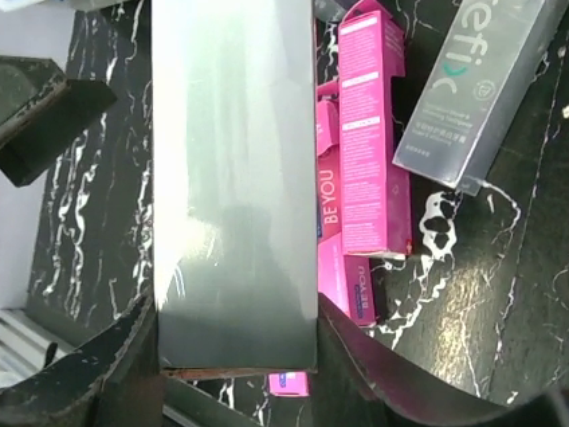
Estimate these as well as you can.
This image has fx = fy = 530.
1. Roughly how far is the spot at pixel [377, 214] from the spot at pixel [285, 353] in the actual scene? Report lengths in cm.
Going straight from the spot at pixel [377, 214] to the spot at pixel [285, 353] covers 22.7 cm.
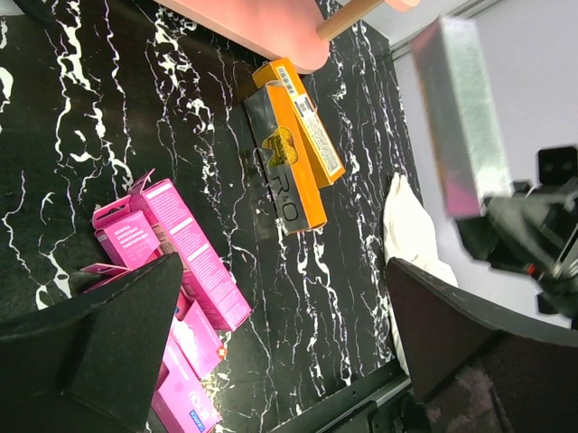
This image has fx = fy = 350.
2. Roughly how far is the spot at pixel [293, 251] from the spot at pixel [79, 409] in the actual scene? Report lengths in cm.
Going straight from the spot at pixel [293, 251] to the spot at pixel [79, 409] covers 40.7 cm.
